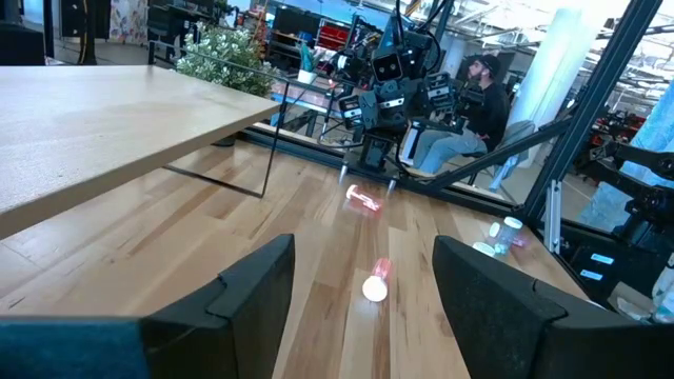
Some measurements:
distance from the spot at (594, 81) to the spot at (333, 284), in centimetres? 60.3 centimetres
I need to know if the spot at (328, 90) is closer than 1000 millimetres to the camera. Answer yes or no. No
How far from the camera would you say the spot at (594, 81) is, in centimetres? 60.9 centimetres
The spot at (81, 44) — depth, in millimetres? 3771 millimetres
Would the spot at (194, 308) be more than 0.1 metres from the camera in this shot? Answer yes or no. No
